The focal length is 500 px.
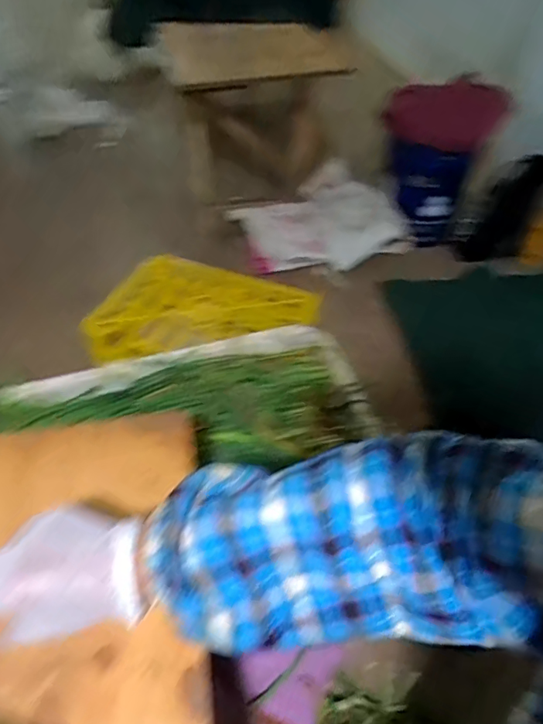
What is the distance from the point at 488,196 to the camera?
167.4 cm

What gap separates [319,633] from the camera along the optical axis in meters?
0.336

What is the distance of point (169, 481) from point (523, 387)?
147.8 centimetres

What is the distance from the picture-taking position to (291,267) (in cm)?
164.7

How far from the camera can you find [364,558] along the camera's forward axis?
0.314 m

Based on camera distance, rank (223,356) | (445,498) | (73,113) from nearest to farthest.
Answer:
(445,498), (223,356), (73,113)

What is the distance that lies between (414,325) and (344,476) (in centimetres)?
139.6

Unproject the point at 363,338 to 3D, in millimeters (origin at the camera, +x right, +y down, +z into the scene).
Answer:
(299, -77, 1627)

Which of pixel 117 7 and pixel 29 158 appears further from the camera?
pixel 29 158

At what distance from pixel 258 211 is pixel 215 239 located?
209 mm

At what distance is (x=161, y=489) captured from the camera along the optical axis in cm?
45.8

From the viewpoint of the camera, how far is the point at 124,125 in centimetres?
187.2

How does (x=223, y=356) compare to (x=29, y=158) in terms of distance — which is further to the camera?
(x=29, y=158)

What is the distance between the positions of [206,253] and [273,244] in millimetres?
266

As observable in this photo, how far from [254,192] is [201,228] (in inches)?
8.28

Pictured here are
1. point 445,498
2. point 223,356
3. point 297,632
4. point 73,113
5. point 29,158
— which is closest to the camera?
point 445,498

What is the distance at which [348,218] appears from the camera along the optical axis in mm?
1528

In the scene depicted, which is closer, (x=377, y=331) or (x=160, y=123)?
(x=377, y=331)

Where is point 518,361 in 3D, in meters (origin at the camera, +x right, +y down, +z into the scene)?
(0.787, -0.001, 1.590)

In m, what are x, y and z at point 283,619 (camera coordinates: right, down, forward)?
(0.008, 0.171, 0.333)

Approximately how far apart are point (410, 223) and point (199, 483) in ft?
4.807

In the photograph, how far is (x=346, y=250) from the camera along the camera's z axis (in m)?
1.605

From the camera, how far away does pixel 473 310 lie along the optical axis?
5.157ft
